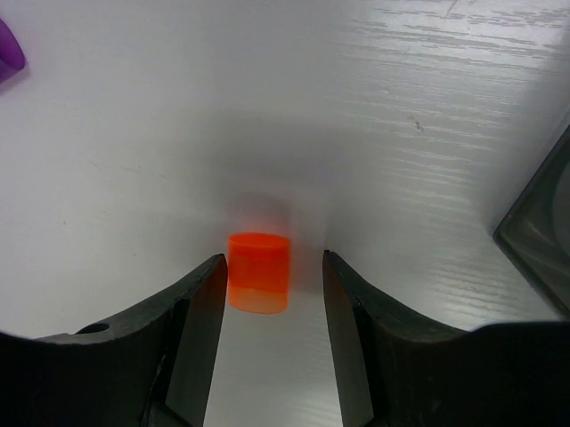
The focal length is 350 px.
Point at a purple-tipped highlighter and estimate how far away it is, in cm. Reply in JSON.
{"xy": [16, 58], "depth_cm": 14.9}
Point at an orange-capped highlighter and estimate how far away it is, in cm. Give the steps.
Location: (260, 257)
Edge pixels: (259, 233), (259, 312)
Apparent span = 312 - 233 = 79 px
Physical span: about 3.4 cm
Depth = focal length * physical span / apparent span = 350 * 3.4 / 79 = 15.1 cm
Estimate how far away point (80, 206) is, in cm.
17.0
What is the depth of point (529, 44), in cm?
11.8
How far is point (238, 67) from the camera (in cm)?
13.7
